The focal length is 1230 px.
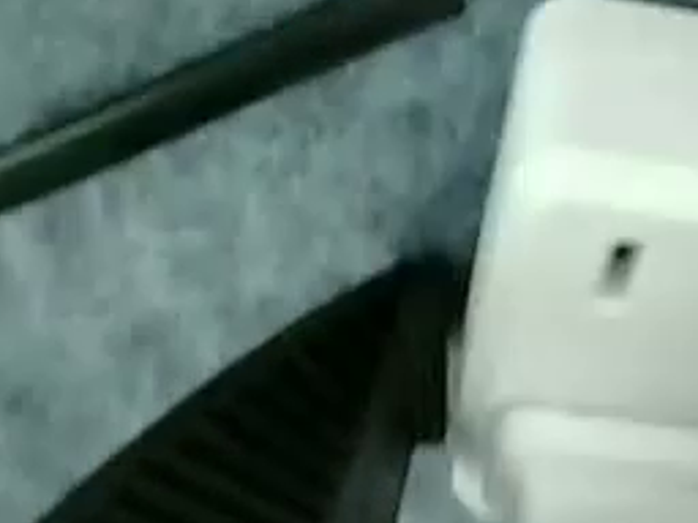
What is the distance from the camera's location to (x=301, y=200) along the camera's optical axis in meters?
0.109

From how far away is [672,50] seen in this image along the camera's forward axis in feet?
0.276

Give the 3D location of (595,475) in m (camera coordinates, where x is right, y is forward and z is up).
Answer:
(0.018, 0.093, -0.016)

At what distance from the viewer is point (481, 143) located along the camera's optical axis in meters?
0.105

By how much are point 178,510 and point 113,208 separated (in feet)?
0.090

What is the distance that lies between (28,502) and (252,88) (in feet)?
0.184

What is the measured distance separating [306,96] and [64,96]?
0.019 meters

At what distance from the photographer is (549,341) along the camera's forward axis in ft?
0.292

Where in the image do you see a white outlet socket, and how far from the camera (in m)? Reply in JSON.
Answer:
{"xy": [693, 202], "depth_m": 0.078}

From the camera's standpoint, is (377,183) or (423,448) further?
(423,448)

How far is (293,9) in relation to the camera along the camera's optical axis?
97 millimetres

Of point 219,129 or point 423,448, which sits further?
point 423,448

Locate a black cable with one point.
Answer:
[42,167]

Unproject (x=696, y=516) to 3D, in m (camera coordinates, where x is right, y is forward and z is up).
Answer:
(0.026, 0.093, -0.019)

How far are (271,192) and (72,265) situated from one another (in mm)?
19

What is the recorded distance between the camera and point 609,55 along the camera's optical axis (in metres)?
0.084

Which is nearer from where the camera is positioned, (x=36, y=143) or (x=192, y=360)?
(x=36, y=143)

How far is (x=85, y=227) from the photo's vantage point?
0.362ft

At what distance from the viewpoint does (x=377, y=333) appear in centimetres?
11.2
